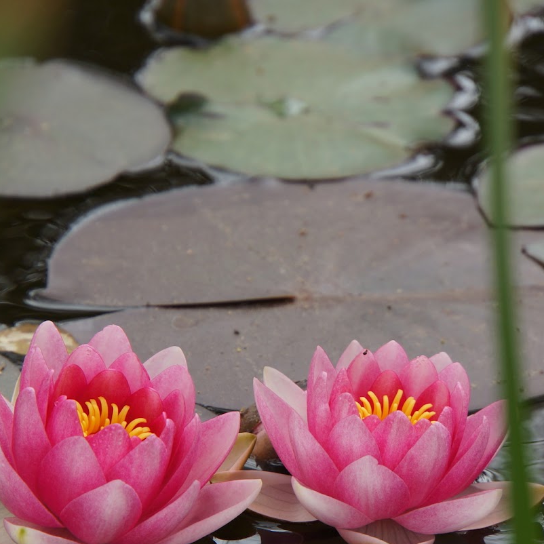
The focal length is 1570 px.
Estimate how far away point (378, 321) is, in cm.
66.5
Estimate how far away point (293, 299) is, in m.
0.678
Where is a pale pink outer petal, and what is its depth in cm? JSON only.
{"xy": [211, 511], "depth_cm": 52.9}
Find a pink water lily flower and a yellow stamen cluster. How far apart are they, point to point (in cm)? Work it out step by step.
Pink water lily flower: pixel (99, 453), depth ≈ 50.1 cm
Yellow stamen cluster: pixel (110, 416), depth ≈ 52.9 cm
Gap in the image plane ≈ 1.1 cm
Depth gap = 52.9 - 50.1 = 2.8 cm
Total distance = sqrt(gap in the image plane^2 + depth gap^2) = sqrt(1.1^2 + 2.8^2) = 3.0 cm
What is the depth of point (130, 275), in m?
0.693
